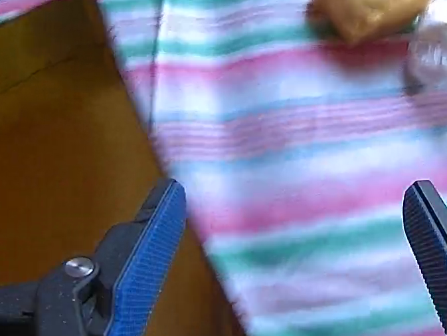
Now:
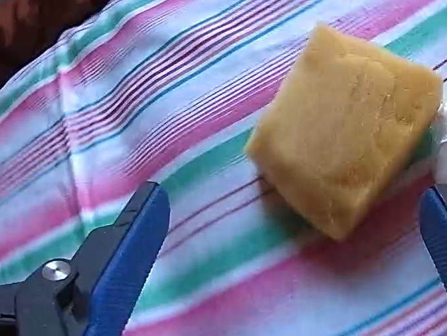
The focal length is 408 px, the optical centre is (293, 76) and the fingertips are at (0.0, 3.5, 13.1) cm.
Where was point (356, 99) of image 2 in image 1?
out of view
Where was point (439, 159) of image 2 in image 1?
[416, 29]
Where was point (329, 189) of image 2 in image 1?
[360, 6]
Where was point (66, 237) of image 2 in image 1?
[143, 0]
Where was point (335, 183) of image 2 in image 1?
[365, 5]
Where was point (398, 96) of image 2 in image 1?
out of view
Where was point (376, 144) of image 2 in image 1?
out of view
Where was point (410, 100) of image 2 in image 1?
out of view
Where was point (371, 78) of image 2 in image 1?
out of view
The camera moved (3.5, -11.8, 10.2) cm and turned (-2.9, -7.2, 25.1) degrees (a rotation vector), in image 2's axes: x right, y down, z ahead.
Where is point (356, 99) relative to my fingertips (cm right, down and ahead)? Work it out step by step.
In image 1: out of view, so can't triangulate
Depth ≈ 15.1 cm
Right of the camera = (x - centre x) · depth / focal length = (356 - 293) · 15.1 / 408 = 2.3 cm
Down from the camera = (y - centre y) · depth / focal length = (99 - 76) · 15.1 / 408 = 0.9 cm
From the fingertips = (right, down, depth) - fingertips = (2.3, 0.9, 15.1) - (0.0, 3.5, 13.1) = (2.3, -2.6, 2.0) cm
Between the fingers? no
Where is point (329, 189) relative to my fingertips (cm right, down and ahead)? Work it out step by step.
In image 1: (360, 6)
Lens distortion: small
With the camera's turn undone = (360, 6) rotated by (2.9, 7.2, -25.1) degrees = (371, -51)
Disparity in y = -51 - 189 = -240 px
Pixels from centre = -51 - 76 = -127 px
Depth = (focal length · move down - pixels from centre · move ahead) / disparity = (408 · (-11.8) - (-127) · 10.2) / (-240) = (-4814.4 - (-1295.4)) / (-240) = -3519 / (-240) = 14.7 cm
Right of the camera ≈ 1.3 cm
Down from the camera ≈ 4.2 cm
From the fingertips = (right, down, depth) - fingertips = (1.3, 4.2, 14.7) - (0.0, 3.5, 13.1) = (1.3, 0.7, 1.6) cm
Between the fingers? maybe
